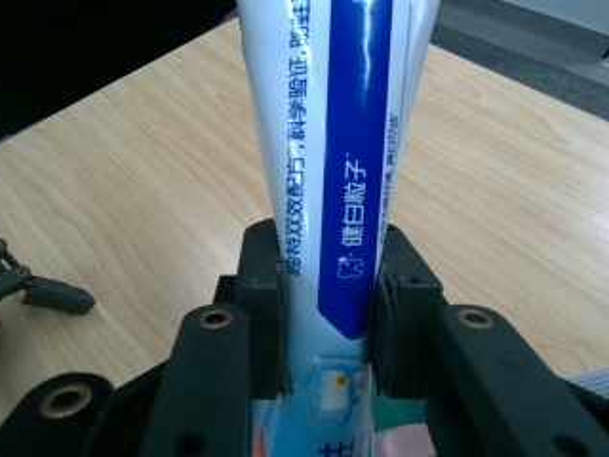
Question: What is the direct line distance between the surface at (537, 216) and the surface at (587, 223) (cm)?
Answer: The surface at (537, 216) and the surface at (587, 223) are 3.2 centimeters apart.

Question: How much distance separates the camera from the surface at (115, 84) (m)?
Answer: From where the picture was taken, the surface at (115, 84) is about 0.423 meters away.

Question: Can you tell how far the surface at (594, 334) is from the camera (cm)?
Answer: The estimated depth of the surface at (594, 334) from the camera is 25.7 centimeters.

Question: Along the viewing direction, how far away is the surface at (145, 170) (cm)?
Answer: From the lens, the surface at (145, 170) is about 35.0 centimeters away.

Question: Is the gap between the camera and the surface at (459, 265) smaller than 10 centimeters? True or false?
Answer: False.

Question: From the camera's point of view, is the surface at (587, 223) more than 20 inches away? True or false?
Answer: False.

